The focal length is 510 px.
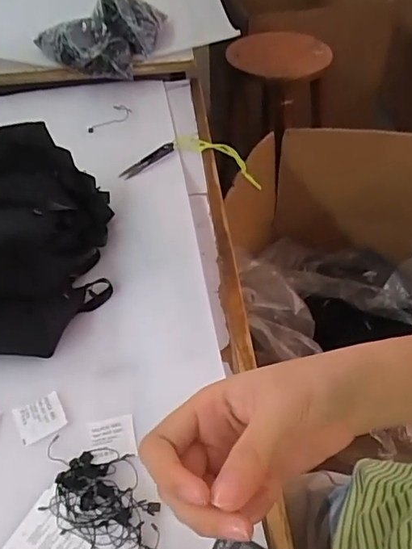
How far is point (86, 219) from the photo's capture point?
1.909ft

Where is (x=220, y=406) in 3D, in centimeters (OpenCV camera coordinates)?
(0.7, 6.7, 25.3)

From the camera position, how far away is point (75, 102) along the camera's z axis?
832mm

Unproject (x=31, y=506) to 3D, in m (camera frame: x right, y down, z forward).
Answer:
(-0.140, 0.186, 0.400)

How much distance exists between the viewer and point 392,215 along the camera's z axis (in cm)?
118.1

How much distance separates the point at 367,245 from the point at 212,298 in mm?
811

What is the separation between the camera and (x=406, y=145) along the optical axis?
1048mm

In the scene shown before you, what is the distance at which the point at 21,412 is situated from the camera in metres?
0.46

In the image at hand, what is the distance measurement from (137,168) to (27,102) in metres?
0.27

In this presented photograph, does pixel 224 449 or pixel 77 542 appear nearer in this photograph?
pixel 224 449

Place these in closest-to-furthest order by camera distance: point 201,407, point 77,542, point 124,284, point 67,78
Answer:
point 201,407
point 77,542
point 124,284
point 67,78

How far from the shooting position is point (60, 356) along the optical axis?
0.50 meters

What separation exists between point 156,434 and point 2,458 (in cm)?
26.1

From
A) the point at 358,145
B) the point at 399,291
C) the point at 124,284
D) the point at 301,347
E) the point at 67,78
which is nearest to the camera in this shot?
the point at 124,284

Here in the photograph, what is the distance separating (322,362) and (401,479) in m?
0.20

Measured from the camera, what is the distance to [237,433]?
0.836ft

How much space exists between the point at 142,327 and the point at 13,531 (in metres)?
0.22

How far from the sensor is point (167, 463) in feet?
0.72

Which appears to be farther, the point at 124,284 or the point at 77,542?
the point at 124,284

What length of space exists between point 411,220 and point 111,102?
2.495 ft

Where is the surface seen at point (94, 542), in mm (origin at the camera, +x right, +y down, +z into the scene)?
(-83, 201, 372)

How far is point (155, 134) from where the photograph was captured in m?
0.81

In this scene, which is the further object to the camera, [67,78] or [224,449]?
[67,78]
